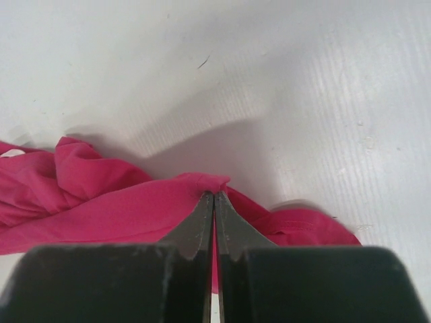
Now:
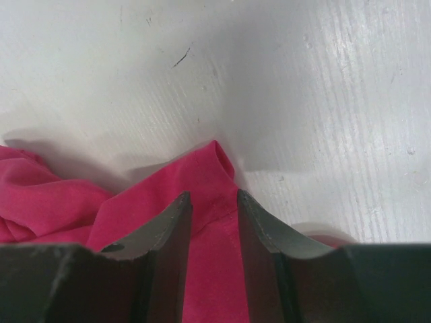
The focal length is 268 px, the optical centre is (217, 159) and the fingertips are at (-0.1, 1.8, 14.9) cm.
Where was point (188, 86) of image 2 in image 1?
[207, 81]
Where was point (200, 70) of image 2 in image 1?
[217, 71]
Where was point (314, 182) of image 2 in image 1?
[296, 151]
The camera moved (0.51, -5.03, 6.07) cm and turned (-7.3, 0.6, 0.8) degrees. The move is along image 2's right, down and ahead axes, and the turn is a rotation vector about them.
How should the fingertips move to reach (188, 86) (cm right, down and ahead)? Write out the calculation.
Same point in image 1: (207, 81)
Lens distortion: small
Corrected for the turn = (207, 81) rotated by (7.3, -0.6, -0.8) degrees = (202, 42)
Parallax in y = 42 - 86 = -44 px
Pixels from centre = 42 - 159 = -117 px
Depth = (focal length × move down - pixels from centre × move ahead) / parallax = (268 × (-5.03) - (-117) × 6.07) / (-44) = (-1348.04 - (-710.19)) / (-44) = -637.85 / (-44) = 14.5 cm
Right of the camera = (x - centre x) × depth / focal length = (188 - 217) × 14.5 / 268 = -1.6 cm
Down from the camera = (y - centre y) × depth / focal length = (86 - 159) × 14.5 / 268 = -3.9 cm
From the fingertips = (right, down, depth) - fingertips = (-1.6, -3.9, 14.5) - (-0.1, 1.8, 14.9) = (-1.5, -5.7, -0.4) cm
Between the fingers? no
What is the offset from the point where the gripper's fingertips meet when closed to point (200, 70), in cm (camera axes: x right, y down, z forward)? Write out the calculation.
Same point in image 1: (217, 71)
Lens distortion: small
Corrected for the turn = (217, 71) rotated by (7.3, -0.6, -0.8) degrees = (213, 31)
Parallax in y = 31 - 70 = -39 px
Pixels from centre = 31 - 159 = -128 px
Depth = (focal length × move down - pixels from centre × move ahead) / parallax = (268 × (-5.03) - (-128) × 6.07) / (-39) = (-1348.04 - (-776.96)) / (-39) = -571.08 / (-39) = 14.6 cm
Right of the camera = (x - centre x) × depth / focal length = (200 - 217) × 14.6 / 268 = -0.9 cm
Down from the camera = (y - centre y) × depth / focal length = (70 - 159) × 14.6 / 268 = -4.8 cm
From the fingertips = (right, down, depth) - fingertips = (-0.9, -4.8, 14.6) - (-0.1, 1.8, 14.9) = (-0.8, -6.6, -0.3) cm
Between the fingers? no
